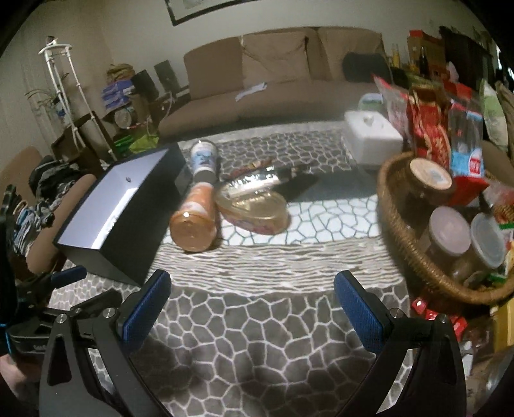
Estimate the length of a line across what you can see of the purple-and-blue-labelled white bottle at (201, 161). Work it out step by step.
Physical size ≈ 6.6 cm
Endpoints: (191, 161), (217, 162)
Apparent size = √((217 - 191)² + (162 - 161)²) = 26 px
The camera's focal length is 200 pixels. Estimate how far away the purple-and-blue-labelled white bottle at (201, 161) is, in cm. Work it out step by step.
Depth = focal length · physical size / apparent size = 200 · 6.6 / 26 = 50.8 cm
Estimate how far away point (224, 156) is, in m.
0.57
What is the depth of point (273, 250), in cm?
31.3
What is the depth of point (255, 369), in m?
0.19
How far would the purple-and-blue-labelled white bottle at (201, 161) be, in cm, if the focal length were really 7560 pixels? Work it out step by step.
Depth = focal length · physical size / apparent size = 7560 · 6.6 / 26 = 1919.1 cm
